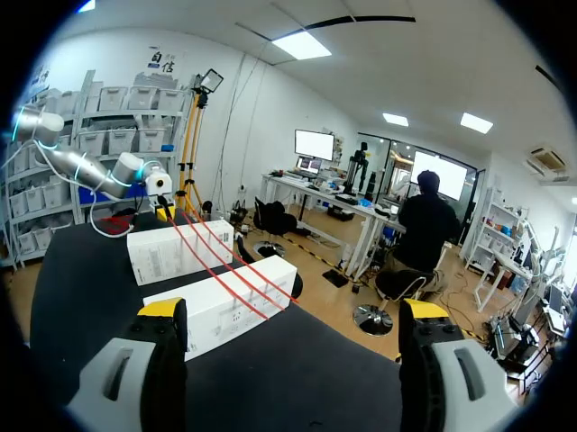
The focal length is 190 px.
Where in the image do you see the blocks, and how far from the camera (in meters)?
(181, 253), 0.386 meters

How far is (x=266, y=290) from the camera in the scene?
309 mm

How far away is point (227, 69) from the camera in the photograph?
1.936 metres

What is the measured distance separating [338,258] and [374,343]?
4.072ft

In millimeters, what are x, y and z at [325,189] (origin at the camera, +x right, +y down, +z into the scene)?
(341, -326, 1964)

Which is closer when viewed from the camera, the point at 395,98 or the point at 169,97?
the point at 169,97

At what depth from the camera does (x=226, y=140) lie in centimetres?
247.2

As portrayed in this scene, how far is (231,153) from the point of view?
8.589ft

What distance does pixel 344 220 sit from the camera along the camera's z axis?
3917 mm

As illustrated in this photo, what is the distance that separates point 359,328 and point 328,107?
4.439 meters

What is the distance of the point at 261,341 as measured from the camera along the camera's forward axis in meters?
0.296

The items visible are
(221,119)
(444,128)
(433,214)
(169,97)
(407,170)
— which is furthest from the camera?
(407,170)

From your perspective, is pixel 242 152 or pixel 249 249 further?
pixel 242 152

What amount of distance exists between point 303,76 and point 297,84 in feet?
0.903

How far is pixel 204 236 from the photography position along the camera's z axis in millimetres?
420

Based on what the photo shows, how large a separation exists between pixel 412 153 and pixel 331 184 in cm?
437.0

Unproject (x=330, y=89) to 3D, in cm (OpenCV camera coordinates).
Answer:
(74.1, -263.0, 310.6)

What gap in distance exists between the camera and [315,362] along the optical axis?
269mm
